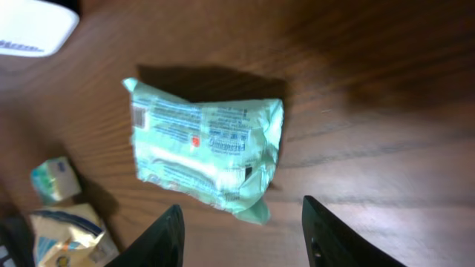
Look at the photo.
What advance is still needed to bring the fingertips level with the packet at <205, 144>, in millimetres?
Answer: 48 millimetres
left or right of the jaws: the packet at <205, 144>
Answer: left
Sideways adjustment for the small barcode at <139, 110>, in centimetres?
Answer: left by 6.3 centimetres
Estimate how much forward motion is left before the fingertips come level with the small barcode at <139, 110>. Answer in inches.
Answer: 3.0 inches
